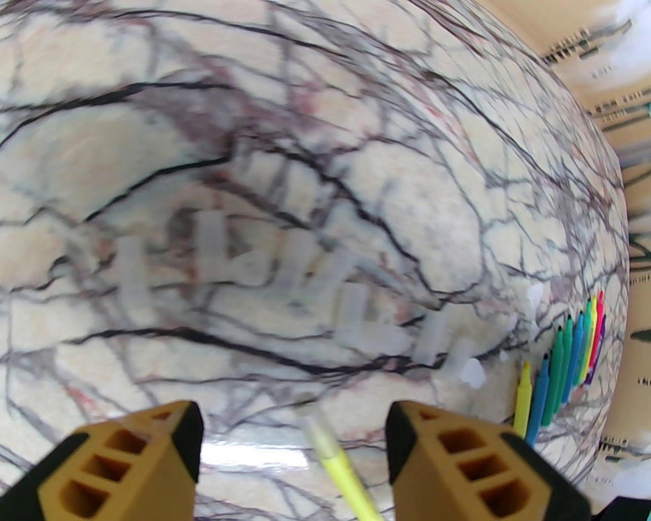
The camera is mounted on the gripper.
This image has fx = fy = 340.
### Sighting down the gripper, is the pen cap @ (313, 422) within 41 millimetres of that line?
no

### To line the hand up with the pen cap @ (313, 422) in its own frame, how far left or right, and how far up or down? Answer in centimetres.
right: 1.8, down: 9.1

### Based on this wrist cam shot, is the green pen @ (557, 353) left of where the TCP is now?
no

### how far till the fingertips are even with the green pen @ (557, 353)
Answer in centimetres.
11.1

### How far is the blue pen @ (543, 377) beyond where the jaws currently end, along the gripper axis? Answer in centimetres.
9.3

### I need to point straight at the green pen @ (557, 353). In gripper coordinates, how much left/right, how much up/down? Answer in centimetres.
right: 29.2, down: 13.7

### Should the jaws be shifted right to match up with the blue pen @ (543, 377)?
yes

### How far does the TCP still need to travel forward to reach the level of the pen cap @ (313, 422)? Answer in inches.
2.1

